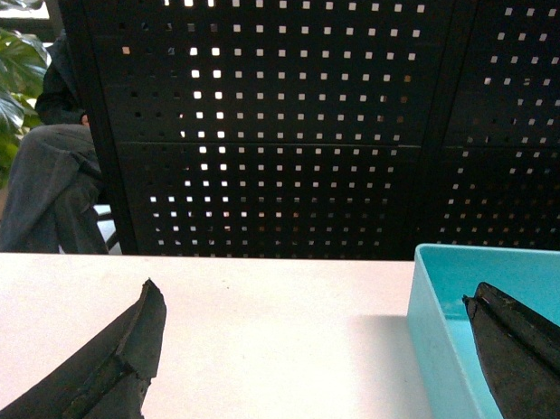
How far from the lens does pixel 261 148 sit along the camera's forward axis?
0.709 meters

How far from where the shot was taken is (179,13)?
1.936 ft

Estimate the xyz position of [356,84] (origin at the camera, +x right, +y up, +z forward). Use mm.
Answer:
(136, 222, 651)

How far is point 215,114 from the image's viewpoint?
674 mm

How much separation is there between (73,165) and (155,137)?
489mm

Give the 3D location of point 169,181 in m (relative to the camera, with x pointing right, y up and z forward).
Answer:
(-0.220, 0.055, 0.738)

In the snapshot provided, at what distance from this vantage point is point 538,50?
63.1 centimetres

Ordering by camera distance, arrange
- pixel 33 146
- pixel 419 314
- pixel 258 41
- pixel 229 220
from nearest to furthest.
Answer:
pixel 419 314
pixel 258 41
pixel 229 220
pixel 33 146

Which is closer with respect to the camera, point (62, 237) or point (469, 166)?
point (469, 166)

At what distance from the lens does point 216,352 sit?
386 millimetres

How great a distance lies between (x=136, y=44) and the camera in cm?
61.2

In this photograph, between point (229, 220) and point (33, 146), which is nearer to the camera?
point (229, 220)

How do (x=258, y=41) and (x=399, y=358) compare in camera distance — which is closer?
(x=399, y=358)

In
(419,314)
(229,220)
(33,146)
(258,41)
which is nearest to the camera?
(419,314)

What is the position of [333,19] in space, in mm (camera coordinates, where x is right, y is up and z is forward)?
(86, 308, 596)

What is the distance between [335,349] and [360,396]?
2.26 inches

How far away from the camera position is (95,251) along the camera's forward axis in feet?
3.678

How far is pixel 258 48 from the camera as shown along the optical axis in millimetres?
618

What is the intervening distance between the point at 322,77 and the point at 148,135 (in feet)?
1.100

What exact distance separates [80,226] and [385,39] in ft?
3.128

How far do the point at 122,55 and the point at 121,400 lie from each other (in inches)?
25.99

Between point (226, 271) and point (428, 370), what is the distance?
0.278 metres

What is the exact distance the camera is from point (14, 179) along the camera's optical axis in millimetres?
1000
